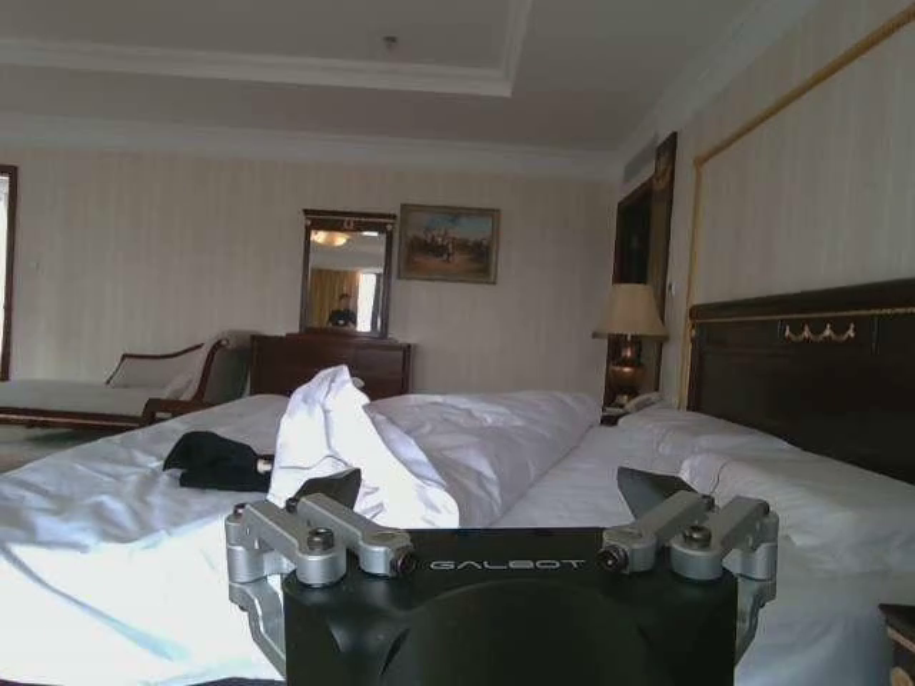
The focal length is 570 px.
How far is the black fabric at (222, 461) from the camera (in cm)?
122.9
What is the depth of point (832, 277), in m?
1.831
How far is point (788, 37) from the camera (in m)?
2.186
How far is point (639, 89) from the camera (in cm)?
332.9
